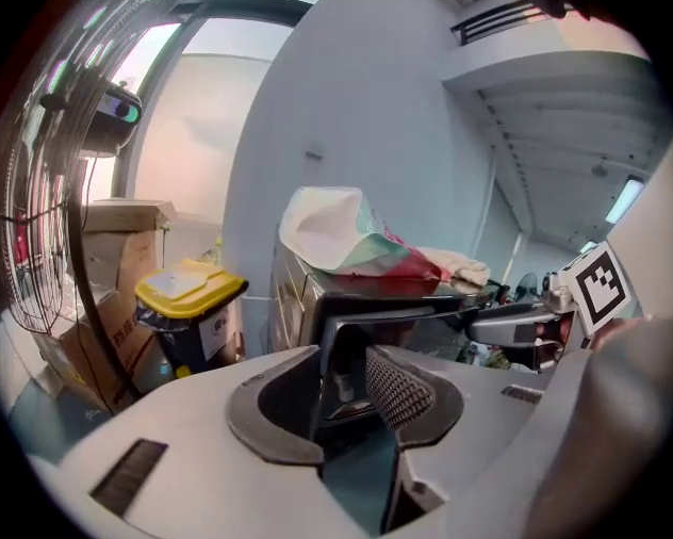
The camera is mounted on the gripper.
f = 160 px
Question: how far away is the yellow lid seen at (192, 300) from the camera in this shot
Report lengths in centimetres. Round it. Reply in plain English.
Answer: The camera sees the yellow lid seen at (192, 300) at a depth of 44 cm.

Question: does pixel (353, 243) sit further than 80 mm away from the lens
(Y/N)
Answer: Y.

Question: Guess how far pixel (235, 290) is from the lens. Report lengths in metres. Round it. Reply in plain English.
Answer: The estimated depth of pixel (235, 290) from the camera is 0.64 m.

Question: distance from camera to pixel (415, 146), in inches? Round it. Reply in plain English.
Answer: The range from the camera to pixel (415, 146) is 34 in.

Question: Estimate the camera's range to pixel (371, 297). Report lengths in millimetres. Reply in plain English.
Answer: From the viewpoint of this photo, pixel (371, 297) is 132 mm away.

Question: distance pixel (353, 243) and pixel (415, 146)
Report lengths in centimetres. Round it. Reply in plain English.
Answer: The distance separating pixel (353, 243) and pixel (415, 146) is roughly 123 cm.

